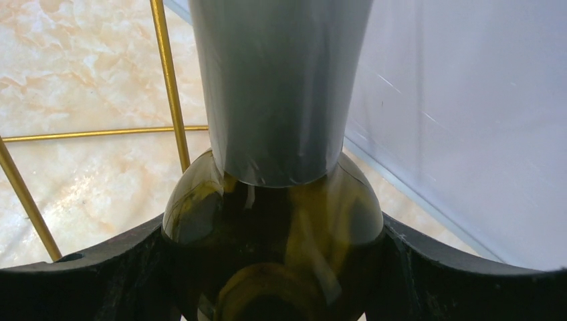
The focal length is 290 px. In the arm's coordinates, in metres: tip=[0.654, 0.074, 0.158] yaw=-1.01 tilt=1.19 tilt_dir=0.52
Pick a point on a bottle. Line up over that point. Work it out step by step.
Bottle: at (272, 232)
Going straight down, the gripper lands at: (276, 202)
Error right in the picture ≈ -0.007 m
Error up in the picture ≈ -0.020 m
Picture right, in the arm's axes = (cos(yaw), sin(yaw)) = (cos(-1.01), sin(-1.01)) = (0.532, -0.847)
Picture up, in the arm's axes = (-sin(yaw), cos(yaw)) = (0.847, 0.532)
Move = error right * picture right + error up * picture up = -0.007 * (0.532, -0.847) + (-0.020) * (0.847, 0.532) = (-0.021, -0.005) m
Target = tip + move = (0.654, 0.074) + (-0.021, -0.005) = (0.633, 0.069) m
Length of the move = sqrt((-0.021)^2 + (-0.005)^2) = 0.022 m
Lined up before moving (within 0.02 m)? 0.022 >= 0.02, so no
